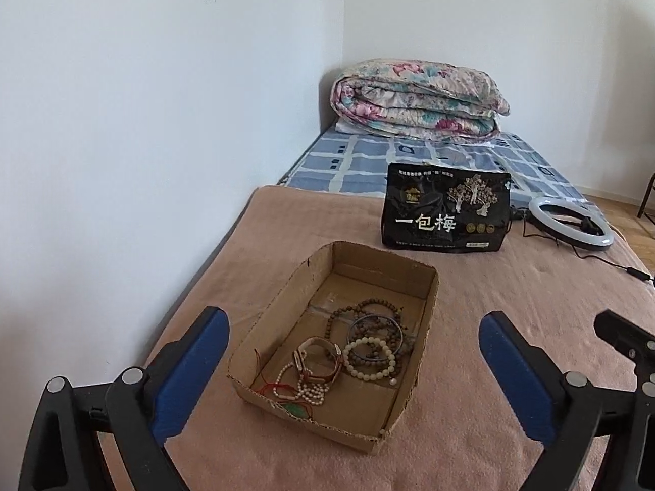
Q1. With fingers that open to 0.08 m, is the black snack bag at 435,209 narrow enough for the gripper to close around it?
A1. No.

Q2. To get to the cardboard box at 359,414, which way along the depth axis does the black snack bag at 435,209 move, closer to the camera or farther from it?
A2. Closer.

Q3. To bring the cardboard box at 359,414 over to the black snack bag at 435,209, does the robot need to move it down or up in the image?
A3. Up.

